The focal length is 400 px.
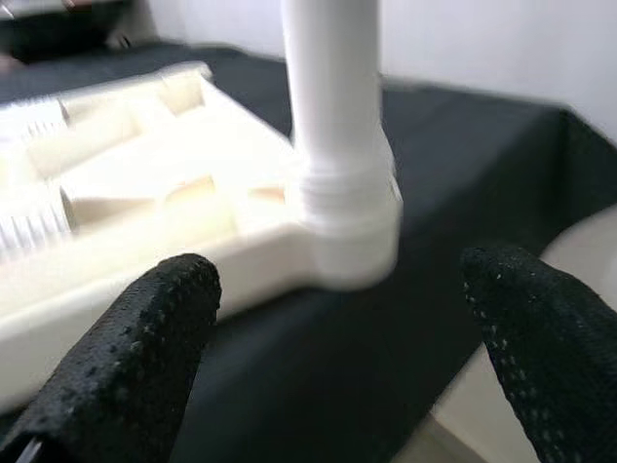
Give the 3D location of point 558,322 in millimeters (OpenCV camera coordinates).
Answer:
(42, 15, 65)

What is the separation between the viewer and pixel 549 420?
2.58 inches

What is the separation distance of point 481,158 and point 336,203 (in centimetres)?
19.5

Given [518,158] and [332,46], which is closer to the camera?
[332,46]

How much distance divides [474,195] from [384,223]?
0.412ft

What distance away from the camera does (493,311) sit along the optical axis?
8.3 cm

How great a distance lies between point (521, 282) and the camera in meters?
0.076

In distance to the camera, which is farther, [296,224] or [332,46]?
[296,224]

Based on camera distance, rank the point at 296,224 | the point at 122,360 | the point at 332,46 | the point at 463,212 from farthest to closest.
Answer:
the point at 463,212 → the point at 296,224 → the point at 332,46 → the point at 122,360

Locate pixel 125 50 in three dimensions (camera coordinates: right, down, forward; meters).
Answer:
(-0.396, -0.392, 0.844)

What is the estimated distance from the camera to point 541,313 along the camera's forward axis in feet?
0.226

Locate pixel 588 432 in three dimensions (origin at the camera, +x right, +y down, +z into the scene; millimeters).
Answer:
(43, 31, 59)

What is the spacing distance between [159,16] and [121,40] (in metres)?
0.102

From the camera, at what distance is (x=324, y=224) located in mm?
178

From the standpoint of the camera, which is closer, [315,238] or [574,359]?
[574,359]

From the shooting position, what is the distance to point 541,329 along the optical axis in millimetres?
68

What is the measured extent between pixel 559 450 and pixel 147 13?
103.2cm

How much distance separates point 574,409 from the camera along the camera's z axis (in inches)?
2.40

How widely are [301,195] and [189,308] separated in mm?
102

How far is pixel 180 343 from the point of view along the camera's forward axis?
0.075 m

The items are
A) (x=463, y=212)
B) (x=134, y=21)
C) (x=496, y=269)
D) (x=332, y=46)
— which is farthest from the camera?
(x=134, y=21)

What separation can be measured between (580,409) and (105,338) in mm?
75

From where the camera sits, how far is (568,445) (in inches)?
2.43
